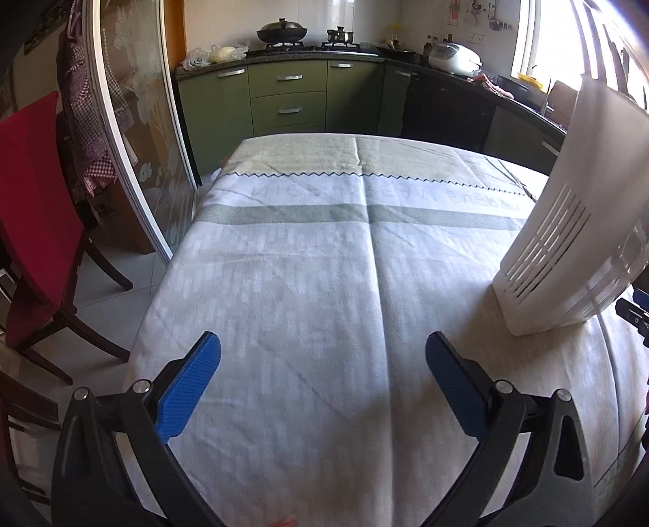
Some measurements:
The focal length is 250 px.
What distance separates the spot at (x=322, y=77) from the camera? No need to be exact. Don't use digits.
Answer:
One hundred eighteen centimetres.
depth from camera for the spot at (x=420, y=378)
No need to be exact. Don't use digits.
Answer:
Eleven centimetres.
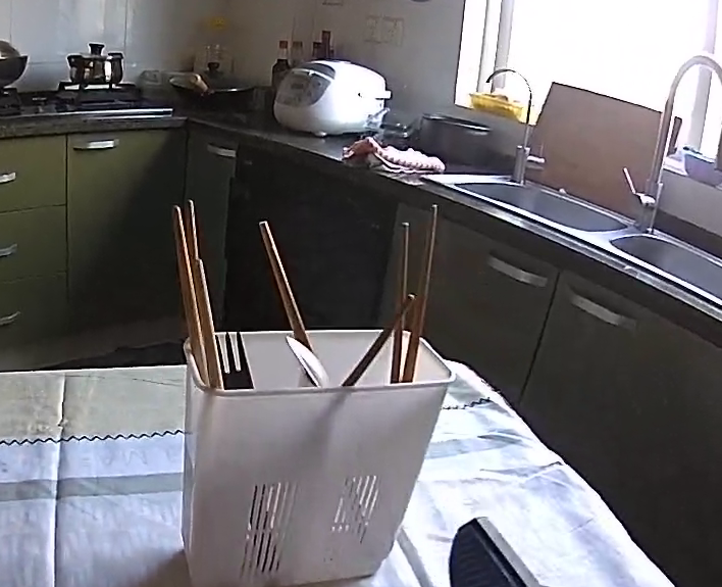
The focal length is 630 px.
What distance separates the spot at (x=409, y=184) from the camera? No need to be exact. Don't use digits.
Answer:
One hundred twenty-nine centimetres.
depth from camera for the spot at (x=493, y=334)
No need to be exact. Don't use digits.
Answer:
One hundred nineteen centimetres.
